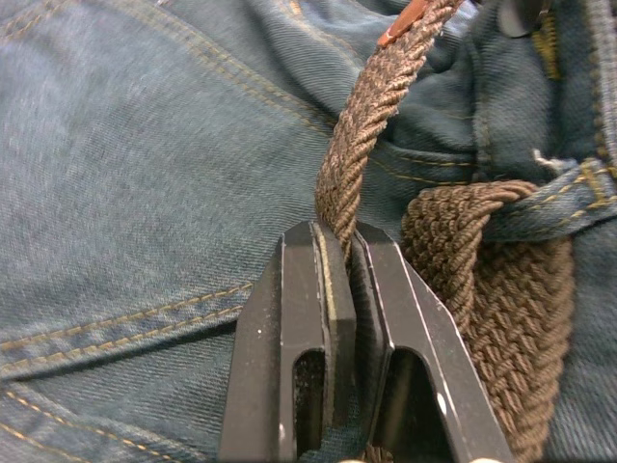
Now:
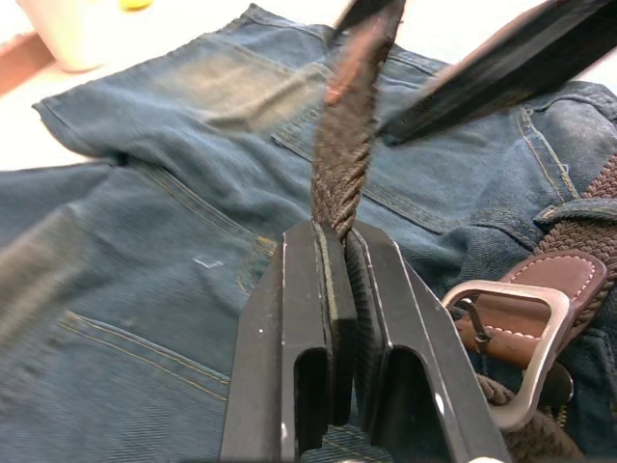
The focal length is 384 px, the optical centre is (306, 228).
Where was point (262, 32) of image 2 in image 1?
out of view
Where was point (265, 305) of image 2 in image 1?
on the gripper
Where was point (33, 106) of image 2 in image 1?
out of view
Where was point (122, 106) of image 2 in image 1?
out of view
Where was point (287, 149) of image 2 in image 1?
out of view
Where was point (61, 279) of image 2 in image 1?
out of view
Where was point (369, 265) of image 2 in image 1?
on the gripper
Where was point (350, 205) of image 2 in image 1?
moved
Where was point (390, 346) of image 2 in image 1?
on the gripper
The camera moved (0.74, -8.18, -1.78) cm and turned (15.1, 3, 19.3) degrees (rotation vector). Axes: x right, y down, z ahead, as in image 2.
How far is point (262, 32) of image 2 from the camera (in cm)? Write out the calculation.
Match in image 1: out of view, so can't triangulate
Estimated depth ≈ 45.6 cm
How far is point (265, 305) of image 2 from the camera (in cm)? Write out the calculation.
Match in image 1: it moves with the camera, so can't triangulate
Estimated depth ≈ 6.6 cm
